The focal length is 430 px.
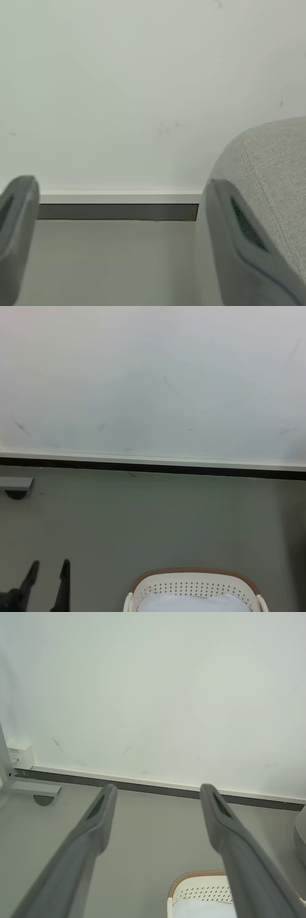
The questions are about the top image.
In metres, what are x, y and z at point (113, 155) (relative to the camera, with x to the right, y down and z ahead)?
(-0.078, 0.005, 0.814)

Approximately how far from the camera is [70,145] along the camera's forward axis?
2.628 feet

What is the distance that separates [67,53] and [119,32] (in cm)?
9.5

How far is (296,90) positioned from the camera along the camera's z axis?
757mm

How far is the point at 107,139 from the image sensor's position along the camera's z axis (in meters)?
0.797

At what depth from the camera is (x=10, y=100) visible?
0.755 meters

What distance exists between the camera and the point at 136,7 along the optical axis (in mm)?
683

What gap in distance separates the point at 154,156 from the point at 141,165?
0.032 m

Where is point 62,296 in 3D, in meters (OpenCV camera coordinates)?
(-0.154, 0.241, 0.707)

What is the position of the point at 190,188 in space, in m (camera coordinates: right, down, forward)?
(0.073, 0.069, 0.853)

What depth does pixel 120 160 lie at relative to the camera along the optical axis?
0.820 metres

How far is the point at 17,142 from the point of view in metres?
0.797

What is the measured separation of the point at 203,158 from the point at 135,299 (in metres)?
0.289

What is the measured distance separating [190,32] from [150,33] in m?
0.066

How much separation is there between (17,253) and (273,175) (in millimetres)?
361

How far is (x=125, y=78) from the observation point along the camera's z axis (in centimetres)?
73.9

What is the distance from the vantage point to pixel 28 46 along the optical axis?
709 millimetres
